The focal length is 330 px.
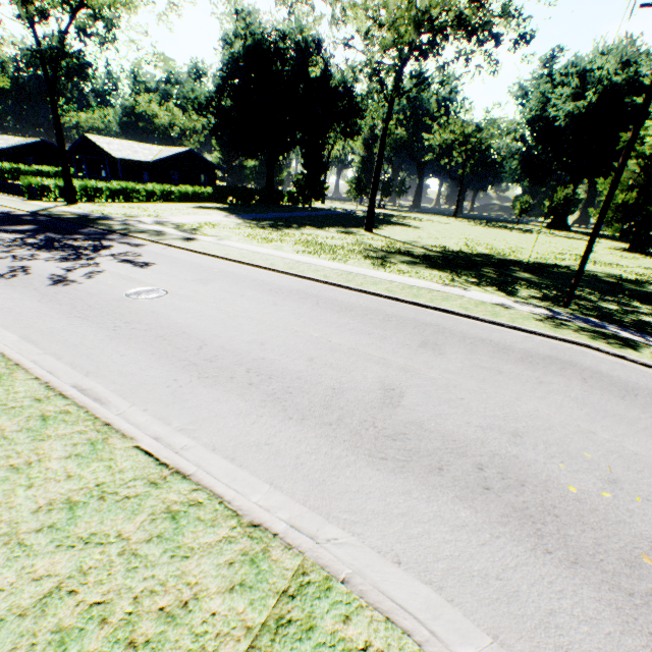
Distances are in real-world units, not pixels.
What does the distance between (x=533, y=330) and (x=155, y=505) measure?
33.0 ft

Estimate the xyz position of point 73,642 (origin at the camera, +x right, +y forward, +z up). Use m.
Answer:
(-1.89, 2.44, -2.37)

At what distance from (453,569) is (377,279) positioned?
1107cm

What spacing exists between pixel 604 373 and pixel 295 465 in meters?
7.62

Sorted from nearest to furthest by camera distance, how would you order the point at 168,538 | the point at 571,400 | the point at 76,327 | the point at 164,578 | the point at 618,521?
the point at 164,578
the point at 168,538
the point at 618,521
the point at 571,400
the point at 76,327

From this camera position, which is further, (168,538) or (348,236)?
(348,236)

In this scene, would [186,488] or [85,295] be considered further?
[85,295]

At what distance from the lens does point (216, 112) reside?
4350 cm

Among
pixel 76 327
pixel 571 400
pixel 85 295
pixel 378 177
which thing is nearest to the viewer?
pixel 571 400

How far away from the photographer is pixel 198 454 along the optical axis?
14.2 ft

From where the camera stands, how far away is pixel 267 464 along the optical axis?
4.29 meters

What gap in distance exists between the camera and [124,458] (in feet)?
13.2

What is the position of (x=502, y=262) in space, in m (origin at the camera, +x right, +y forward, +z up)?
(11.19, 20.64, 4.03)

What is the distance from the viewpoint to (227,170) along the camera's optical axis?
254 feet

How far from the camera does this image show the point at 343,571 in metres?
3.06

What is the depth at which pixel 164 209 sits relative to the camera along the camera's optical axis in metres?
32.3

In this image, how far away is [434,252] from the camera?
2220 centimetres

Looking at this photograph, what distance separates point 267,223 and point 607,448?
27890 millimetres

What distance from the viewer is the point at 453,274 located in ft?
52.9

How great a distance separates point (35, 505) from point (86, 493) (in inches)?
17.2

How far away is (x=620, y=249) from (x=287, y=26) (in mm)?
50624

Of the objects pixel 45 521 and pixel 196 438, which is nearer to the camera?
pixel 45 521

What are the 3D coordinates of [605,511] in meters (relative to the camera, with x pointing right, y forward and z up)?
(3.45, 4.02, -2.29)
